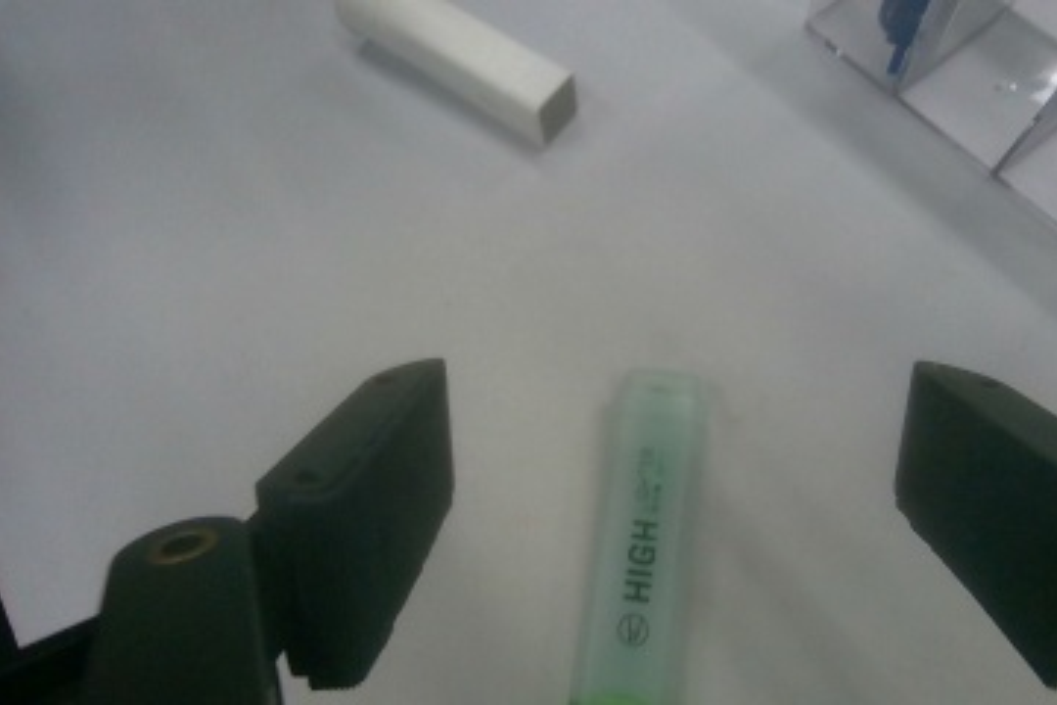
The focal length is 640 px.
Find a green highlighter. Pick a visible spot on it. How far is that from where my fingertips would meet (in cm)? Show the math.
Where the fingertips would meet: at (666, 390), depth ≈ 11.2 cm
Green highlighter: at (647, 553), depth ≈ 15.2 cm
Forward = object depth - fingertip depth = 15.2 - 11.2 = 4.0 cm
Right of the fingertips ≈ -0.1 cm
Down from the fingertips ≈ 4.1 cm
Straight-line distance = sqrt(forward^2 + right^2 + down^2) = sqrt(4.0^2 + (-0.1)^2 + 4.1^2) = 5.7 cm
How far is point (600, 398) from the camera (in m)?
0.180
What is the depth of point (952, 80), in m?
0.210
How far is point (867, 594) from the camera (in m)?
0.158
